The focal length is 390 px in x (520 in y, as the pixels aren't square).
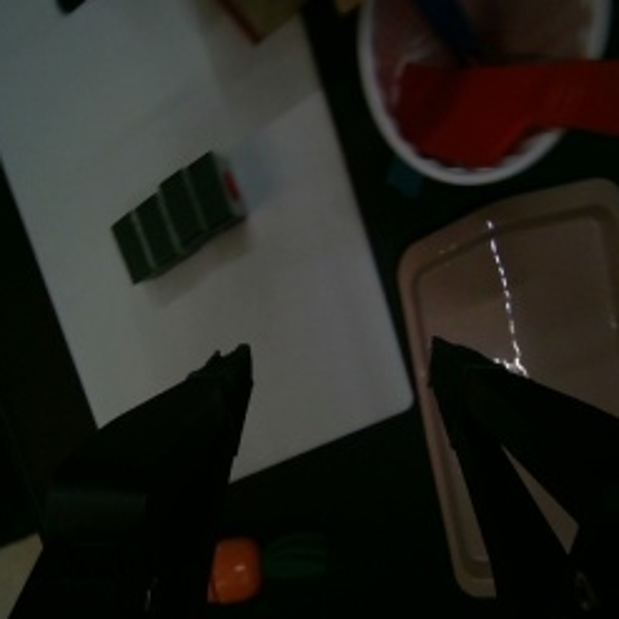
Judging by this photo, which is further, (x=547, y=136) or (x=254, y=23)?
(x=254, y=23)

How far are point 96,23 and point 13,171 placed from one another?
0.125m

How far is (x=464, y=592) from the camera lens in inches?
12.96

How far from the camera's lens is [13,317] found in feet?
1.190

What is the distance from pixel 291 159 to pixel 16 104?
244 mm

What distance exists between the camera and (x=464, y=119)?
0.714ft

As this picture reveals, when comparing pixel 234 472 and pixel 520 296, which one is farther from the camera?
pixel 234 472

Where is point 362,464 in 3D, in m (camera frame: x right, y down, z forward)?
(0.044, 0.098, 0.328)

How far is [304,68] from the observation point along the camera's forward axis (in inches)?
11.56

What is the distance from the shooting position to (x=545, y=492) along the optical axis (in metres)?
0.302

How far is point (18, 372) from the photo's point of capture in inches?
14.57

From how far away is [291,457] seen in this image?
0.338 metres

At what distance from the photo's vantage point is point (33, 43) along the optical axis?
1.062ft

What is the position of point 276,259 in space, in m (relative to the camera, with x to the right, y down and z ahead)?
(-0.026, -0.030, 0.316)

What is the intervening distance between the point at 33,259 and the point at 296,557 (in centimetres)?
30.9

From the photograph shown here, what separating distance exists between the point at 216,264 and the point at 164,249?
0.150 ft

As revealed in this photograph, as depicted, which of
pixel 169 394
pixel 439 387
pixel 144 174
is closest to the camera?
pixel 169 394

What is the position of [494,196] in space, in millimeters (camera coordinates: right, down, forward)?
(136, -62, 286)

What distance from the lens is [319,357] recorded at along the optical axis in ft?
1.055

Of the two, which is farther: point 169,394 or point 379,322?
point 379,322

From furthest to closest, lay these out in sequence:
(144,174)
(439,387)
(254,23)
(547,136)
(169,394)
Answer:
(144,174)
(254,23)
(547,136)
(439,387)
(169,394)

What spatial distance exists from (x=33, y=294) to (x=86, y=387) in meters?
0.079

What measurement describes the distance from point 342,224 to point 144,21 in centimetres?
19.7
